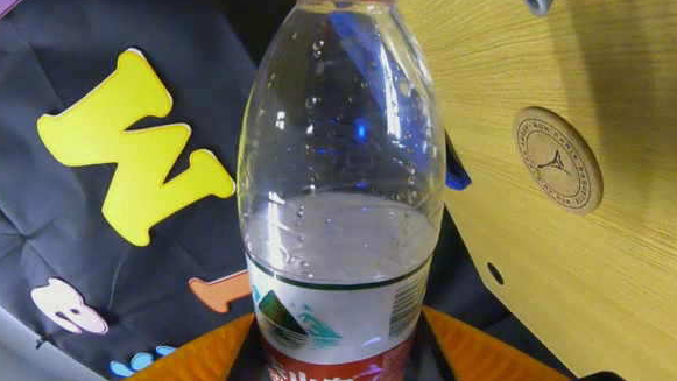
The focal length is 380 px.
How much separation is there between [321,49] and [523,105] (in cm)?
26.5

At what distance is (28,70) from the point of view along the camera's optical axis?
50.5 centimetres

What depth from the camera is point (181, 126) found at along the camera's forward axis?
60.5cm

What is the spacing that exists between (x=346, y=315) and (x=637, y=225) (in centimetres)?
25.2

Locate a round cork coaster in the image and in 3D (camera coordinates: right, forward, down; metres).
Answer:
[557, 143], at (0.182, 0.270, -0.041)

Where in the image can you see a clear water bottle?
(340,200)

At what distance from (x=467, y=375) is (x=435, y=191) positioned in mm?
63

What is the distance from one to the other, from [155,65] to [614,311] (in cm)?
76.6

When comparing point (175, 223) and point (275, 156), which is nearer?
point (275, 156)

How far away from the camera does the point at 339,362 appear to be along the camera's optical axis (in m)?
0.107

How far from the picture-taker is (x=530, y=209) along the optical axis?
0.396 metres

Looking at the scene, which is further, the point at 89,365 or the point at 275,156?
the point at 89,365

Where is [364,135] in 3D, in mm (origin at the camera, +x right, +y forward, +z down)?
(6, 87, -15)

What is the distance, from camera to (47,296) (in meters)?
0.730

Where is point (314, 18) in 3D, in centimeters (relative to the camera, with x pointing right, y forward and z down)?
(-0.6, 8.6, -5.0)

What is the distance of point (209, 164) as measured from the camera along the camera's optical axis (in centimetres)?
63.9

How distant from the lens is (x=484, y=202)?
0.532 metres

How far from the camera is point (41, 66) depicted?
20.00 inches

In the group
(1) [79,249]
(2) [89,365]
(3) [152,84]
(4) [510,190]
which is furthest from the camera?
(2) [89,365]
